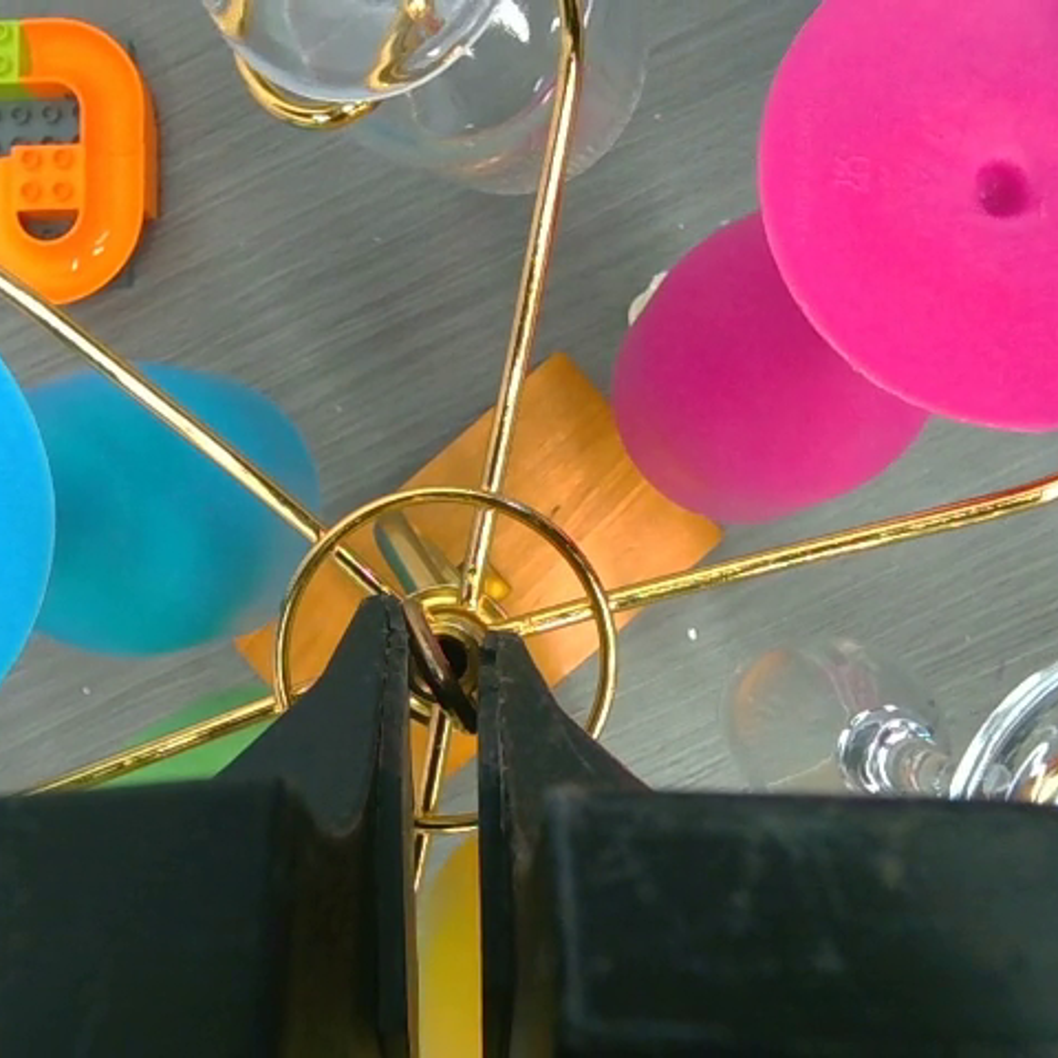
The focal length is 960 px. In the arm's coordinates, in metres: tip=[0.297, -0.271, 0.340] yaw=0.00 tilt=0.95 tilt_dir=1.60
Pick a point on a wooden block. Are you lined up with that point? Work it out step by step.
Wooden block: at (571, 474)
Spot straight below the gripper: (491, 617)
Error right in the picture ≈ 0.039 m
Error up in the picture ≈ 0.069 m
Picture right, in the arm's axes = (cos(yaw), sin(yaw)) = (cos(0.00), sin(0.00)) = (1.000, 0.000)
Picture up, in the arm's axes = (-sin(yaw), cos(yaw)) = (0.000, 1.000)
Move = error right · picture right + error up · picture up = 0.039 · (1.000, 0.000) + 0.069 · (0.000, 1.000) = (0.039, 0.069) m
New position = tip + move = (0.297, -0.271) + (0.039, 0.069) = (0.336, -0.202) m
Length of the move = √(0.039² + 0.069²) = 0.079 m
Lined up (within 0.02 m)? 0.079 ≥ 0.02, so no
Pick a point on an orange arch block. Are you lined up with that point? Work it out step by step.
Orange arch block: at (84, 181)
Spot straight below the gripper: (491, 617)
Error right in the picture ≈ -0.200 m
Error up in the picture ≈ 0.213 m
Picture right, in the arm's axes = (cos(yaw), sin(yaw)) = (cos(0.00), sin(0.00)) = (1.000, 0.000)
Picture up, in the arm's axes = (-sin(yaw), cos(yaw)) = (0.000, 1.000)
Move = error right · picture right + error up · picture up = -0.200 · (1.000, 0.000) + 0.213 · (0.000, 1.000) = (-0.200, 0.213) m
New position = tip + move = (0.297, -0.271) + (-0.200, 0.213) = (0.097, -0.058) m
Length of the move = √((-0.200)² + 0.213²) = 0.292 m
Lined up (within 0.02 m)? 0.292 ≥ 0.02, so no
